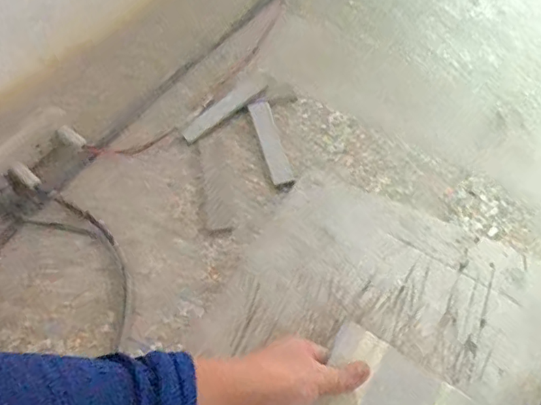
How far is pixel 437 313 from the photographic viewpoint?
0.55m

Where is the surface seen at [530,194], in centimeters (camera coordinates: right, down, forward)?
(33.2, -1.0, 65.5)

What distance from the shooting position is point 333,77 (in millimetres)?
770

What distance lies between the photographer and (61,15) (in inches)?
31.82

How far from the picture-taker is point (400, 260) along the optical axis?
581 millimetres

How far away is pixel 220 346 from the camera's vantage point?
538 mm

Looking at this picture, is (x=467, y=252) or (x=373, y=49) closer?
(x=467, y=252)

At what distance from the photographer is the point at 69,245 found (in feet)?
2.08

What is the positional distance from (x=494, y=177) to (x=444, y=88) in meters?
0.17

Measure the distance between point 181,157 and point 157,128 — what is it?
0.06m

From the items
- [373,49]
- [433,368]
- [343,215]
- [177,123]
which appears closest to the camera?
[433,368]

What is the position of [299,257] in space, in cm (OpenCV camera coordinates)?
(3.4, 6.4, 59.2)

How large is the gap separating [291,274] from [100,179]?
29.0 cm

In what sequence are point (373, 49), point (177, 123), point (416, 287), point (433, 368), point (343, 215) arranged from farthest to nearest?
point (373, 49) → point (177, 123) → point (343, 215) → point (416, 287) → point (433, 368)

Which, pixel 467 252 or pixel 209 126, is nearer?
pixel 467 252

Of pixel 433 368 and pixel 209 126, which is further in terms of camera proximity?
pixel 209 126

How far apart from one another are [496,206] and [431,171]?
3.61 inches

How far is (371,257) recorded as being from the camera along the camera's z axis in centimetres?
58.4

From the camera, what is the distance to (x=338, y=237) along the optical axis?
1.983 feet

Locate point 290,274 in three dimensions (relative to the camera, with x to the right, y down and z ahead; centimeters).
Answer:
(2.3, 8.2, 57.7)

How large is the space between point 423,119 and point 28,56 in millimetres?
601

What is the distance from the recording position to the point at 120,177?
26.84 inches

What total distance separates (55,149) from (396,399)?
1.725 feet
